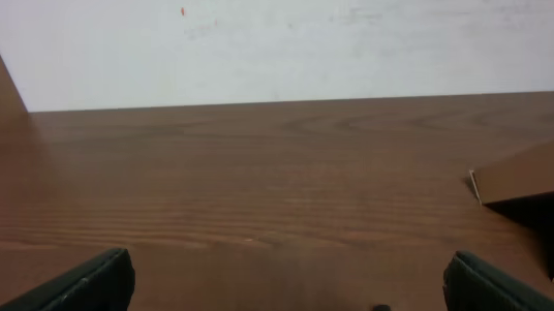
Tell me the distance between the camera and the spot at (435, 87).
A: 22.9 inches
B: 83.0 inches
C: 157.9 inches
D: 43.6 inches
A: 22.9 inches
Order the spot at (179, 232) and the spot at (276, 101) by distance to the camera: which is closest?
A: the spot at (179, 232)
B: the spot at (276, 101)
A: the spot at (179, 232)
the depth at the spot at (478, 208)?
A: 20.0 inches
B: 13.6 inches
B: 13.6 inches
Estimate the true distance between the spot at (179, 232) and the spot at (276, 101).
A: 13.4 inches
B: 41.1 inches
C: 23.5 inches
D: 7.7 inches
A: 13.4 inches
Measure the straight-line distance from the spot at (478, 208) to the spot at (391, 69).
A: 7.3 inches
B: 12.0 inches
B: 12.0 inches
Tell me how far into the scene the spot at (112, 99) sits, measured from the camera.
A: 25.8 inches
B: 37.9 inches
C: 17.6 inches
A: 25.8 inches
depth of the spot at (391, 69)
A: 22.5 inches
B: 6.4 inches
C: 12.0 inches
A: 22.5 inches
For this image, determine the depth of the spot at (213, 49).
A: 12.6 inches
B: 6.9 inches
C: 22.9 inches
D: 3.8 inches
C: 22.9 inches
